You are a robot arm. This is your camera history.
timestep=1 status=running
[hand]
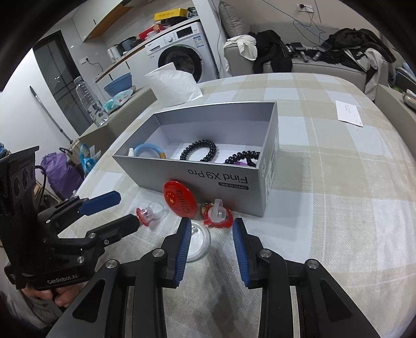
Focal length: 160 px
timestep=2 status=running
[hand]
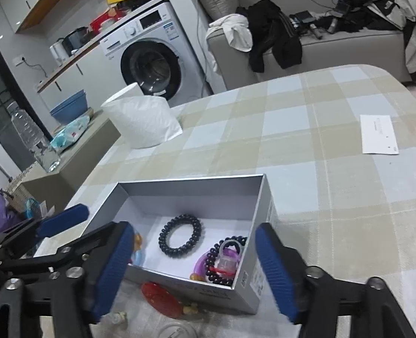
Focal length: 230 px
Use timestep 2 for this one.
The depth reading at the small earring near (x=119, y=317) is 0.18 metres.
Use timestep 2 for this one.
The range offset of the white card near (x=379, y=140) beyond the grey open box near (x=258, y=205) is 0.07 metres.
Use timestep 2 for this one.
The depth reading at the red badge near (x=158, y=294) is 0.17 metres.
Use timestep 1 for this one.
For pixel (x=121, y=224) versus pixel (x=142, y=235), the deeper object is pixel (x=142, y=235).
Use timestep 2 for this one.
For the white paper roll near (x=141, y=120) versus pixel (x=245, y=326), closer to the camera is pixel (x=245, y=326).
